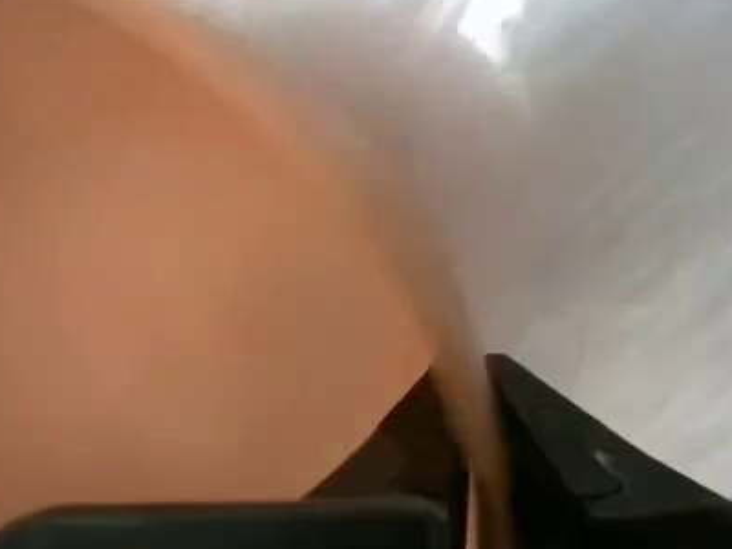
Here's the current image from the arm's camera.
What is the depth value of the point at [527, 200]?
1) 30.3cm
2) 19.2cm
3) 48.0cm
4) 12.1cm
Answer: 4
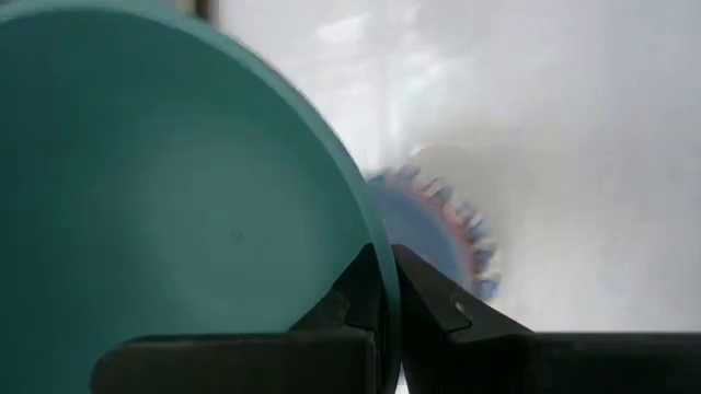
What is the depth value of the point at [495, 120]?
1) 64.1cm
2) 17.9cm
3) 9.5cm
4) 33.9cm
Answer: 4
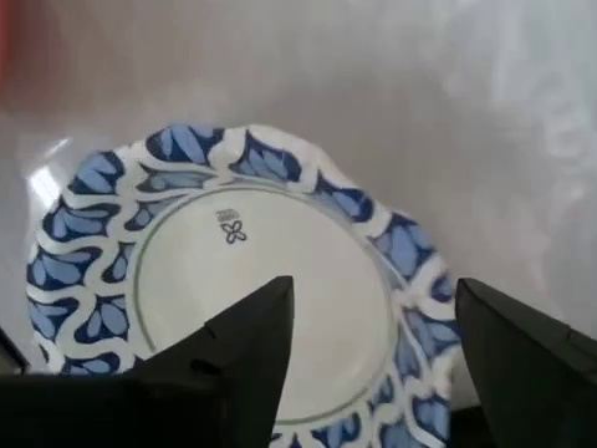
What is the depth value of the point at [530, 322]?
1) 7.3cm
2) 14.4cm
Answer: 1
